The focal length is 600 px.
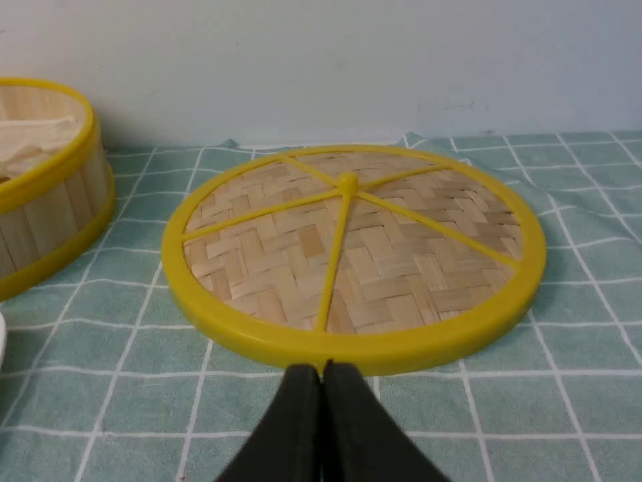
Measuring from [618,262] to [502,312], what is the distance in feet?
0.387

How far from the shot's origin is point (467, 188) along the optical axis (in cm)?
46.2

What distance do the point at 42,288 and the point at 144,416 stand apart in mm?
140

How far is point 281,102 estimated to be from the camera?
22.16 inches

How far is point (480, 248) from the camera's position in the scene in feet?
1.264

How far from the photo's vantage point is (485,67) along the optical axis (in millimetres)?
551

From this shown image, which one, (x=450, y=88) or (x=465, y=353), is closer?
(x=465, y=353)

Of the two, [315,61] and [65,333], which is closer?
[65,333]

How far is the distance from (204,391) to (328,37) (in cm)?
33.9

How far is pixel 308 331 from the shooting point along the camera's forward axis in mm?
321

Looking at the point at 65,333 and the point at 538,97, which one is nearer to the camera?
the point at 65,333

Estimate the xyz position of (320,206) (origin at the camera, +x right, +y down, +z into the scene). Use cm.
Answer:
(0.0, -2.4, 41.5)

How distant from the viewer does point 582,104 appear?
0.578 m

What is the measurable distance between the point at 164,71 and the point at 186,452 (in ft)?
1.212

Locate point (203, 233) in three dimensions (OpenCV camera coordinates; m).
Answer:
(-0.080, -0.005, 0.407)

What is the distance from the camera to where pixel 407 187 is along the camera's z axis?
44.7cm

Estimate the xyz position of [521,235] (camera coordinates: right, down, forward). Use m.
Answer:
(0.130, -0.004, 0.404)

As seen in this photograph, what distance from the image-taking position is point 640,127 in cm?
59.4

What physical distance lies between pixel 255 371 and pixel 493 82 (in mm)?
371

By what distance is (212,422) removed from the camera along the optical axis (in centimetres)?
29.6

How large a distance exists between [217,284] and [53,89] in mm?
275
